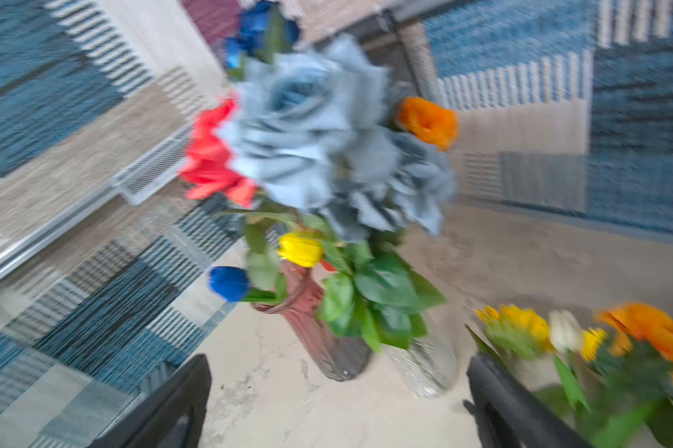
Question: If the only one of the orange carnation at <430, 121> and the pink fluted vase left unmoved is the one nearest the lens, is the orange carnation left unmoved?
Options: no | yes
Answer: yes

Question: When the pink fluted vase and the white tulip at <566, 328> are slid together sideways, which edge of the pink fluted vase makes contact, left or right?
Options: right | left
Answer: right

Question: Suppose someone mistakenly exchanged the positions of the orange carnation and the yellow tulip at <301, 250>. Would the yellow tulip at <301, 250> end up on the right or left of the orange carnation from this camera's view?
Options: left | right
Answer: right

Question: Of the white tulip at <566, 328> and the pink fluted vase, how many sit further left in the photo than the pink fluted vase: none or one?
Options: none | one
Answer: none

Question: To switch this shot from landscape to portrait, suppose you rotate it a quarter turn to the right, clockwise. Would the yellow tulip at <301, 250> then sit above or below the orange carnation?
Options: below | above
Answer: above

Question: If a function returns true when its first argument is nearer the camera, does `check(the orange carnation, the pink fluted vase)` return true?
Options: no | yes
Answer: yes

